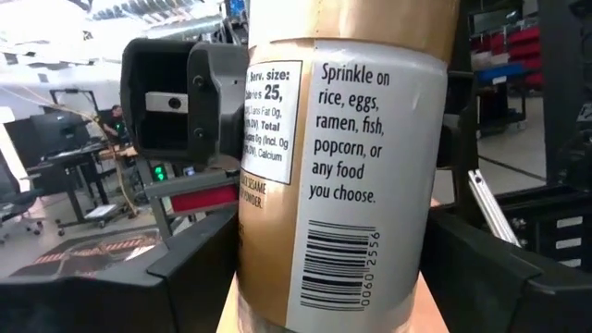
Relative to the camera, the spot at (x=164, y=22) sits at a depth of 469.0cm.
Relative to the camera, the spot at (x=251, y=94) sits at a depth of 8.4cm.
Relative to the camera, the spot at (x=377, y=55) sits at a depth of 6.9cm.
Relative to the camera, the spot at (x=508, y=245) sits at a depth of 7.3cm.
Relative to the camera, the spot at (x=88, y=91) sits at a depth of 469.8cm.
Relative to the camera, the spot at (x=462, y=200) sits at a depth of 54.9cm.
